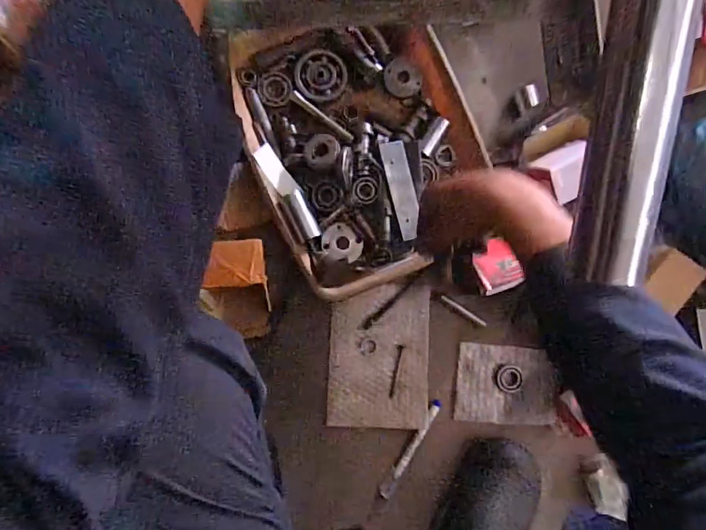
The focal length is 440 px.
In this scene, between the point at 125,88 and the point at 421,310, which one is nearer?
the point at 125,88

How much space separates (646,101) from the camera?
0.463 feet

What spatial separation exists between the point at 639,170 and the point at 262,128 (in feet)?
1.639

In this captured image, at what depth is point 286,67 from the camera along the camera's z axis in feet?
1.910

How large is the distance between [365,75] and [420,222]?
0.214 m

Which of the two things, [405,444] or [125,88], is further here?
[405,444]

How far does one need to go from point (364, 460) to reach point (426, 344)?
171 millimetres

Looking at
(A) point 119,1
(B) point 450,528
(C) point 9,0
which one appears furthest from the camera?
(B) point 450,528

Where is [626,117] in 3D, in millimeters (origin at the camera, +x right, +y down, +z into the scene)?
(91, -49, 145)

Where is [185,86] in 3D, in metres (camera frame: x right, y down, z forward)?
(-0.205, -0.219, 0.535)

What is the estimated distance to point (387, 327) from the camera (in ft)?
1.922

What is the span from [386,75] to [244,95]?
191mm

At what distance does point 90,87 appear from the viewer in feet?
1.554

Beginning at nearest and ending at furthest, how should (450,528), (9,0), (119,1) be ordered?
(9,0), (119,1), (450,528)

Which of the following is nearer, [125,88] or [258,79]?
[125,88]

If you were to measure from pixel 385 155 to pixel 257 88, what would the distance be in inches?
7.62

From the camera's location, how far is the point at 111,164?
0.506 meters

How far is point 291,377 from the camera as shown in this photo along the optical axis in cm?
57.1

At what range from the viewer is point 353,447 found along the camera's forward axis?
1.872 feet

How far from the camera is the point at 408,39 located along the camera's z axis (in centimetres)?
59.2

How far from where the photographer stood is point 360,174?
0.575 metres

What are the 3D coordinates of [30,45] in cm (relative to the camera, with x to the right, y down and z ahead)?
(-31.4, -21.4, 42.6)

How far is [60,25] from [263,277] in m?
0.330
